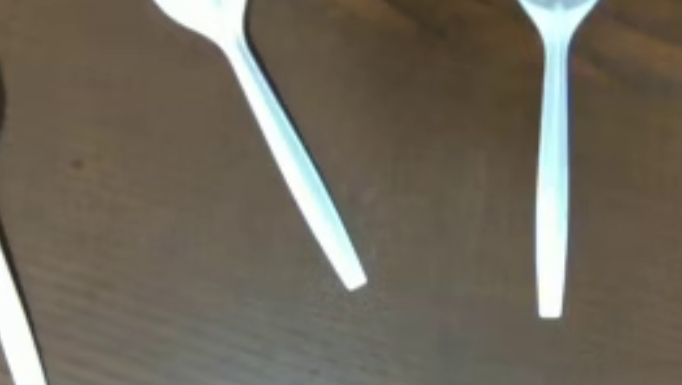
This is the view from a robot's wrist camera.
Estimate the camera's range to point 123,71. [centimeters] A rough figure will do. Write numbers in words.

Thirty-three centimetres.

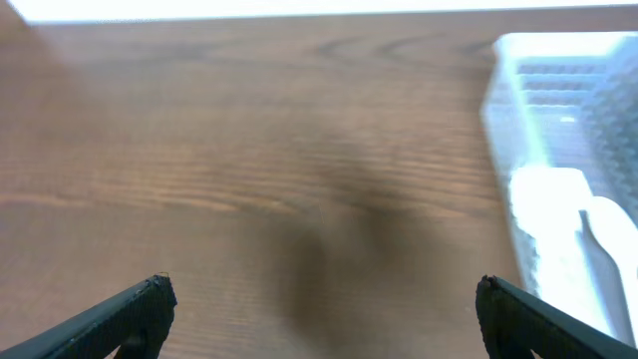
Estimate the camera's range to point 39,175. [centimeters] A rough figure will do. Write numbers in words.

Thirty-six centimetres.

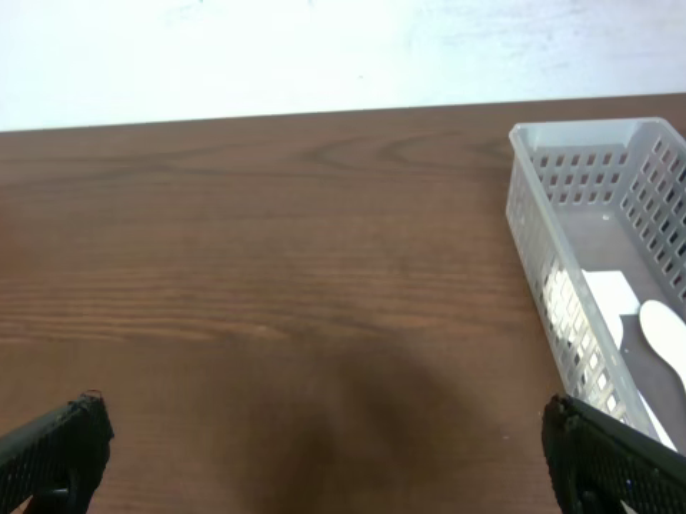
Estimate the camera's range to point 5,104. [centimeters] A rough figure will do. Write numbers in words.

Fifty-nine centimetres.

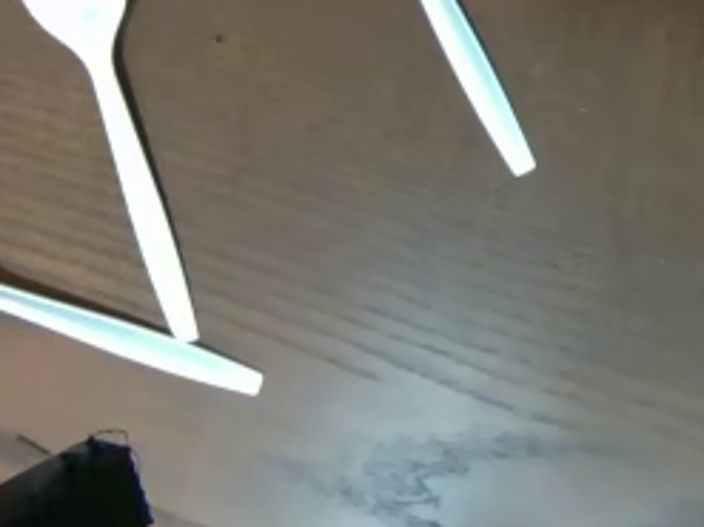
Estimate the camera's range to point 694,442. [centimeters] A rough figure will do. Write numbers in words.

Thirty-one centimetres.

